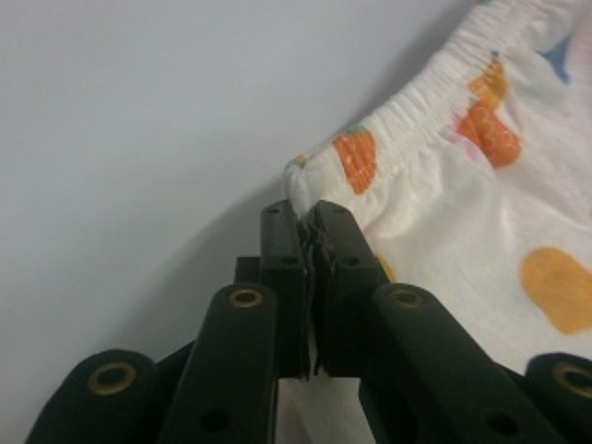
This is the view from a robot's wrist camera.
Depth comparison between point (x=333, y=134) and point (x=396, y=359): which is farther?
Answer:
Point (x=333, y=134) lies farther out.
Order point (x=23, y=320) and point (x=472, y=237) by distance to the camera: which is closest?
Answer:
Going with point (x=23, y=320).
Tell me the distance between point (x=65, y=348) and point (x=396, y=359).
Answer:
About 10.8 centimeters, straight-line.
distance camera point (x=541, y=246)
Answer:
The camera is 16.9 centimeters from point (x=541, y=246).
How far off is point (x=541, y=246) from point (x=472, y=237)?
Answer:
About 3.5 centimeters.
How far is point (x=333, y=134) away from point (x=23, y=320)?
Answer:
Approximately 13.6 centimeters.
what is distance of point (x=65, y=348) to the camera
Answer:
About 12.2 centimeters.
